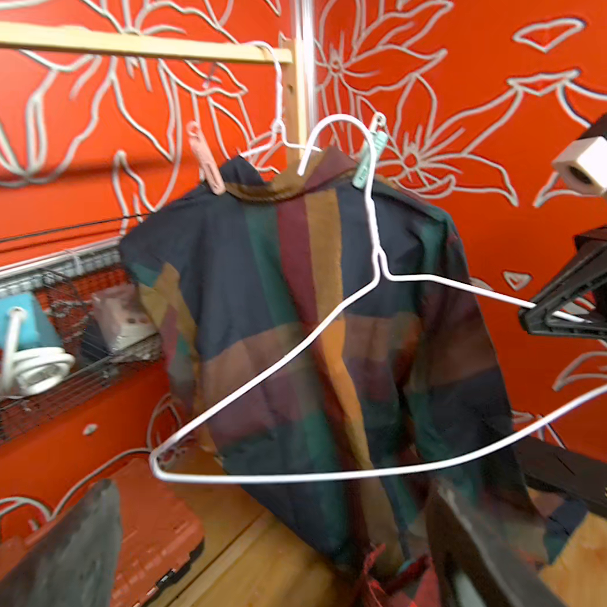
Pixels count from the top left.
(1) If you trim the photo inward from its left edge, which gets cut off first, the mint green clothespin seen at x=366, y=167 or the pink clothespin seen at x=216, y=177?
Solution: the pink clothespin
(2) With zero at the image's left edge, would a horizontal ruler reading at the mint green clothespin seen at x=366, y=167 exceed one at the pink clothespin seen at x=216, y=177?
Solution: yes
